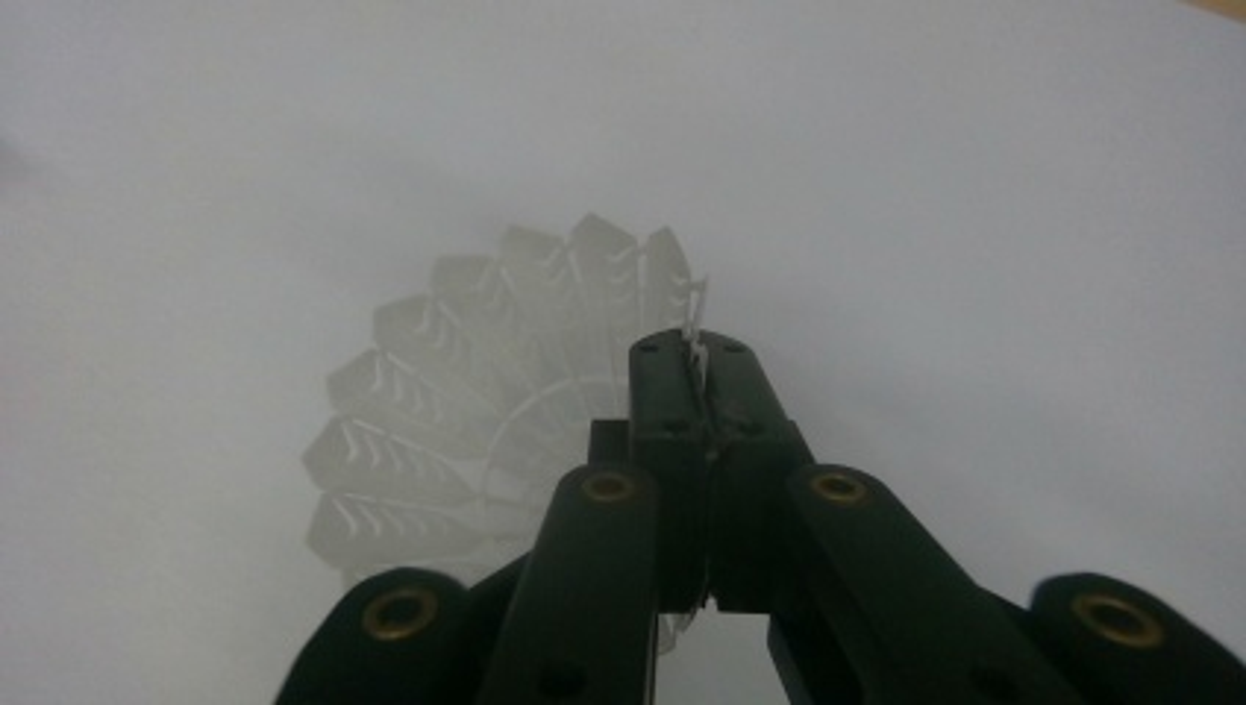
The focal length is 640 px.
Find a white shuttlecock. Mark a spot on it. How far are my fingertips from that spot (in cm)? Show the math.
Where the fingertips would meet: at (672, 389), depth ≈ 11.2 cm
White shuttlecock: at (492, 374), depth ≈ 16.2 cm
Forward = object depth - fingertip depth = 16.2 - 11.2 = 5.0 cm
Right of the fingertips ≈ -4.1 cm
Down from the fingertips ≈ -0.1 cm
Total distance = √(forward² + right² + down²) = √(5.0² + (-4.1)² + (-0.1)²) = 6.5 cm
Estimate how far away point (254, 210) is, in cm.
19.6
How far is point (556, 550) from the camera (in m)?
0.063
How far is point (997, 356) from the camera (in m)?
0.204
